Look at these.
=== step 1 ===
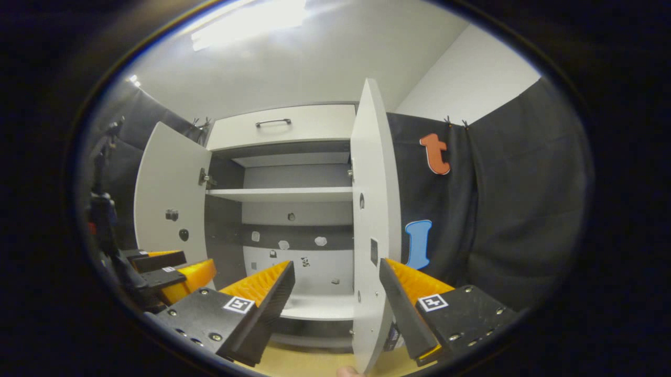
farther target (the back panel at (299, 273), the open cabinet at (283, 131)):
back panel
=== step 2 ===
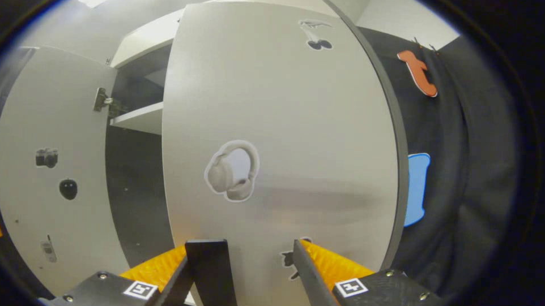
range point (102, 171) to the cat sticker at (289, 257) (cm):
37.3
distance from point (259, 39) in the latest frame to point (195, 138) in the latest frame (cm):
14.6
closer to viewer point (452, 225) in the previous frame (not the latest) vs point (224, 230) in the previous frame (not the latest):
point (224, 230) in the previous frame (not the latest)
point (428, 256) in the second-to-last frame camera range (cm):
70.2
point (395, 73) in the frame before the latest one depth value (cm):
133.3
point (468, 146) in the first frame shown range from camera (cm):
77.6
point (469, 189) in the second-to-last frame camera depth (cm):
71.9
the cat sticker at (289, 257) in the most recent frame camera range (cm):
14.0
